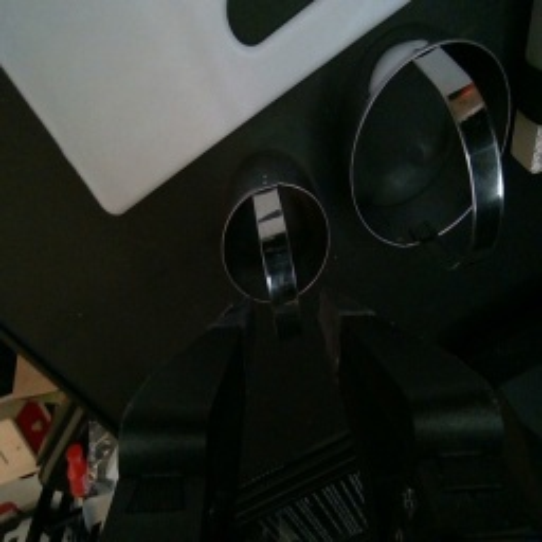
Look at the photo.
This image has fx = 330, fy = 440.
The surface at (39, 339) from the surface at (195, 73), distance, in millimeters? approximately 173 millimeters
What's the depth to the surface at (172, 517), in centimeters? approximately 6.6 centimeters
